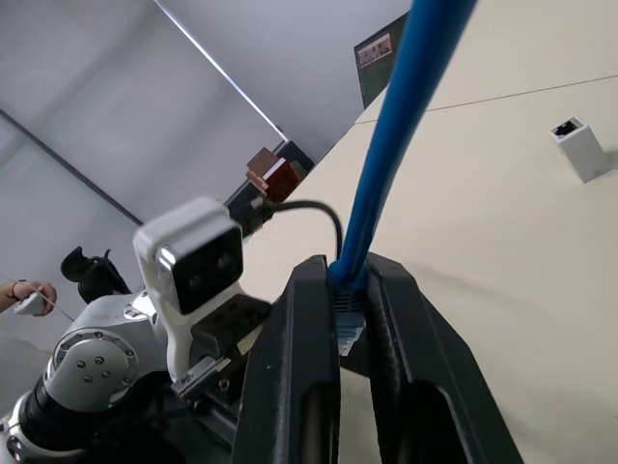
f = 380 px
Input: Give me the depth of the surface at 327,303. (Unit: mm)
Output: 71 mm
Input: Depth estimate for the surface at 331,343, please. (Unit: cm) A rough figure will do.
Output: 6 cm
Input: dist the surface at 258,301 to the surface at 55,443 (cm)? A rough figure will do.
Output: 18 cm
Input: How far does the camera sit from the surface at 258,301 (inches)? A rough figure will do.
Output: 8 in
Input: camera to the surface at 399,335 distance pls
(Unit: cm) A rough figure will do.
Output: 7 cm
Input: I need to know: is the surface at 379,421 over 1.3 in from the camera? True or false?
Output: true
